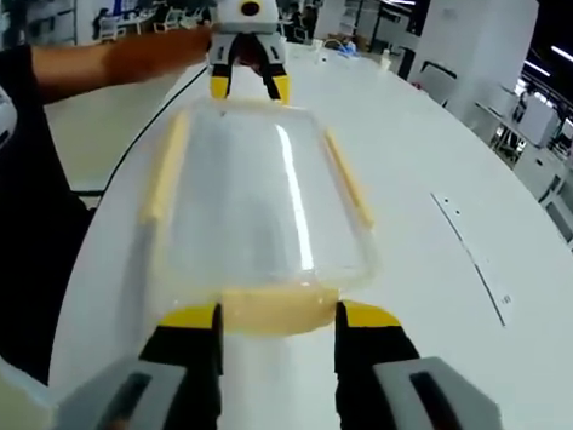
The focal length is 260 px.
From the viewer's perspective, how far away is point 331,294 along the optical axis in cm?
12.9

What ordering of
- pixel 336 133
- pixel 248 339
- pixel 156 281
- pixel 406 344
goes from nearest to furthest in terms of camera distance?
pixel 406 344
pixel 248 339
pixel 156 281
pixel 336 133

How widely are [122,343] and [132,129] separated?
90.38 inches

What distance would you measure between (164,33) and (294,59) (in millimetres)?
923

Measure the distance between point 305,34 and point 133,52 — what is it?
5.75m

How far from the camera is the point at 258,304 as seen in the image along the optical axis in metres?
0.12

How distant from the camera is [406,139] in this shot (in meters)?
0.61

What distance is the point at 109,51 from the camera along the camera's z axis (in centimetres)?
30.0

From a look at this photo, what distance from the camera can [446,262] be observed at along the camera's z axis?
330 millimetres

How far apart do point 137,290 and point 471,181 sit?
723mm

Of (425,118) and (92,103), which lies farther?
(92,103)

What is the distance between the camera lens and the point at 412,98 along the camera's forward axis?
0.98 metres

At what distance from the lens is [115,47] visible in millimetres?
302

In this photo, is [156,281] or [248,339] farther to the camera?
[156,281]

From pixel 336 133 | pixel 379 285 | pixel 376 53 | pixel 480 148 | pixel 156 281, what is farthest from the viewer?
pixel 376 53

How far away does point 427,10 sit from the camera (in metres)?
2.23

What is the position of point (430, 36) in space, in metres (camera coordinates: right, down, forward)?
(1.870, -2.184, 2.253)

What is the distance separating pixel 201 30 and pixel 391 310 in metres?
0.49

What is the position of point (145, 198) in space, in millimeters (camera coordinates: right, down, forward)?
(-196, -21, 318)

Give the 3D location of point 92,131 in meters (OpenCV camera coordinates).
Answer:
(-1.809, -0.743, 1.783)

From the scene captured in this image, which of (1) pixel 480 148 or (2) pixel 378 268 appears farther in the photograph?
(1) pixel 480 148

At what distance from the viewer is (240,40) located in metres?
0.28
